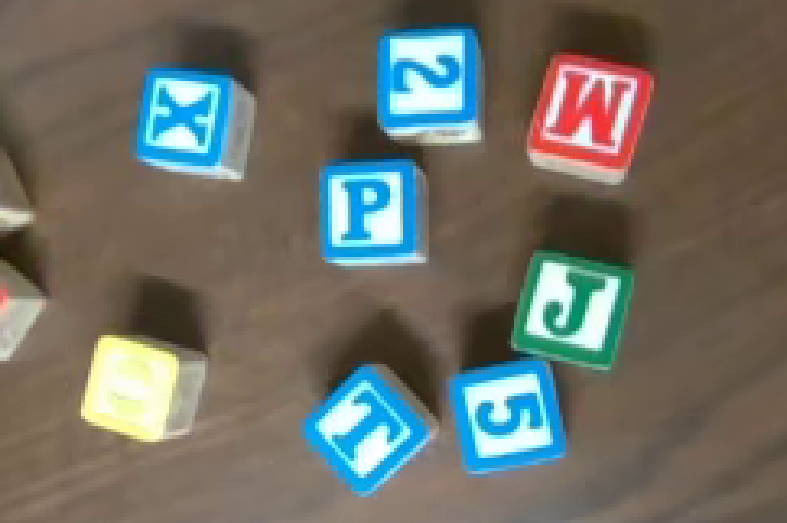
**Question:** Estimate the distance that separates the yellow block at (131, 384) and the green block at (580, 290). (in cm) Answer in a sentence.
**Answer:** Between the yellow block at (131, 384) and the green block at (580, 290), the distance is 14.7 centimeters.

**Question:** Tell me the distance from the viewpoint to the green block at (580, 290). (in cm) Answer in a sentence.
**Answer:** Relative to the camera, the green block at (580, 290) sits at a depth of 31.3 centimeters.

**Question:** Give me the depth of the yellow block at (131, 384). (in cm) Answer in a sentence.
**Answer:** The distance from the camera to the yellow block at (131, 384) is 35.5 centimeters.

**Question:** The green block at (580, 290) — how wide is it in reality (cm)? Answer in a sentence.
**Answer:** The breadth of the green block at (580, 290) is about 3.0 centimeters.

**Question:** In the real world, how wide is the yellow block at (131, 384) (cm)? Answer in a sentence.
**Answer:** A grasp on the yellow block at (131, 384) requires a jaw opening of about 3.0 centimeters.

